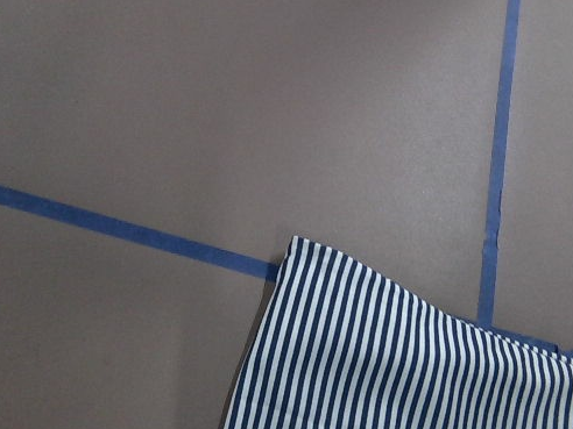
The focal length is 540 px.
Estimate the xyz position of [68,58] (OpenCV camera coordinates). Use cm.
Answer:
(-13.0, -9.3, 32.9)

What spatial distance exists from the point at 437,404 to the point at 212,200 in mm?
167

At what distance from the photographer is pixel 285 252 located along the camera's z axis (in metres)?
0.310

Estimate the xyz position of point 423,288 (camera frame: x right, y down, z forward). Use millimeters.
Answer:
(81, 44, 316)

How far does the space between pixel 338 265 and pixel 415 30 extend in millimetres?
184

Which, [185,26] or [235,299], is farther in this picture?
[185,26]

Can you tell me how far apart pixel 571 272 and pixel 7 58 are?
367 mm

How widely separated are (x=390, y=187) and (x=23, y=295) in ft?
0.700

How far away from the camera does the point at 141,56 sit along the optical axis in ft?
1.106

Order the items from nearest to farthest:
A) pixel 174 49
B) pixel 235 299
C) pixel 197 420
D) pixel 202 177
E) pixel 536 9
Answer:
pixel 197 420
pixel 235 299
pixel 202 177
pixel 174 49
pixel 536 9

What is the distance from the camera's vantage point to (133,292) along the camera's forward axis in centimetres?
29.0

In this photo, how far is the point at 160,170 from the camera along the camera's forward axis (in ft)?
1.032

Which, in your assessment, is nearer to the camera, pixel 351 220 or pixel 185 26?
pixel 351 220

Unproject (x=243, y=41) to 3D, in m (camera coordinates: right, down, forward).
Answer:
(-0.027, -0.112, 0.352)

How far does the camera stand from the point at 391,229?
1.068 feet

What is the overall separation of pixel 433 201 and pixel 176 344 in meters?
0.176

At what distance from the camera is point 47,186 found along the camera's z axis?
302mm

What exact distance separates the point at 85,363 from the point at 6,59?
183 millimetres

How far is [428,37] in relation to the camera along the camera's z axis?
378 mm

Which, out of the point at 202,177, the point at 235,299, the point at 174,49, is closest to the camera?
the point at 235,299

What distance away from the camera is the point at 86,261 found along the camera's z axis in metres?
0.292

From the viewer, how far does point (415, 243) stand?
325 millimetres
